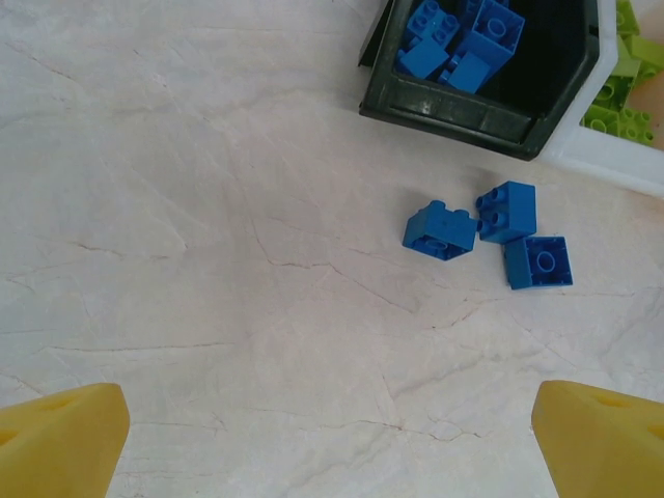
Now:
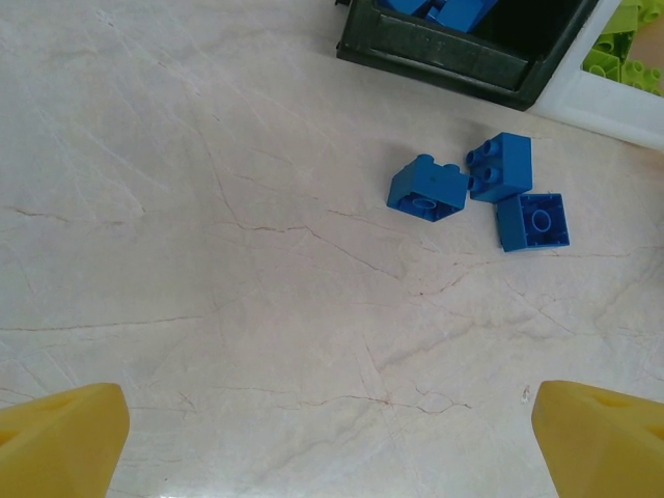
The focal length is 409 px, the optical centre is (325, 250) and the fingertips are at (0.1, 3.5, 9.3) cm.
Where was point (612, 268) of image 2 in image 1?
[617, 307]
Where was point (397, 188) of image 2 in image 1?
[411, 230]
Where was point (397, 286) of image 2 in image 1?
[411, 320]
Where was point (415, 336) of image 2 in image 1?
[427, 367]
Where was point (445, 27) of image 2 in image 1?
[456, 89]
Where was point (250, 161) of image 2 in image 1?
[280, 204]
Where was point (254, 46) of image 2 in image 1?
[286, 102]
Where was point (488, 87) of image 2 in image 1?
[495, 140]
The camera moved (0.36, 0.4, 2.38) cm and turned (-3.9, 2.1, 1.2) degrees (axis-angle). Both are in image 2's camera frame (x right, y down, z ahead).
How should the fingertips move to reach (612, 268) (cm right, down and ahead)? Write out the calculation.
Match in image 1: (617, 307)
Lens distortion: small
Corrected for the turn = (617, 307) rotated by (3.9, -2.1, -1.2) degrees = (594, 272)
Parallax in x = 594 - 612 = -18 px
Pixels from centre = 594 - 325 = 269 px
Depth = (focal length * move right - pixels from centre * move ahead) / parallax = (409 * 0.36 - 269 * 2.38) / (-18) = (147.24 - 640.22) / (-18) = -492.98 / (-18) = 27.4 cm
Right of the camera: about 19.5 cm
Down from the camera: about 1.2 cm
From the fingertips = (right, down, depth) - fingertips = (19.5, 1.2, 27.4) - (0.1, 3.5, 9.3) = (19.4, -2.3, 18.1) cm
If I closed now, would that point be between the fingertips? no
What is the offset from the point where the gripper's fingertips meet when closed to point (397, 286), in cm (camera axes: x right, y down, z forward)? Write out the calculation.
Match in image 1: (411, 320)
Lens distortion: small
Corrected for the turn = (411, 320) rotated by (3.9, -2.1, -1.2) degrees = (396, 290)
Parallax in y = 290 - 286 = 4 px, too small to triangulate
Depth by eye: about 22.9 cm
Right of the camera = (x - centre x) * depth / focal length = (397 - 325) * 22.9 / 409 = 4.0 cm
Down from the camera = (y - centre y) * depth / focal length = (286 - 250) * 22.9 / 409 = 2.0 cm
From the fingertips = (right, down, depth) - fingertips = (4.0, 2.0, 22.9) - (0.1, 3.5, 9.3) = (3.9, -1.5, 13.6) cm
If I closed now, would that point be between the fingertips? no
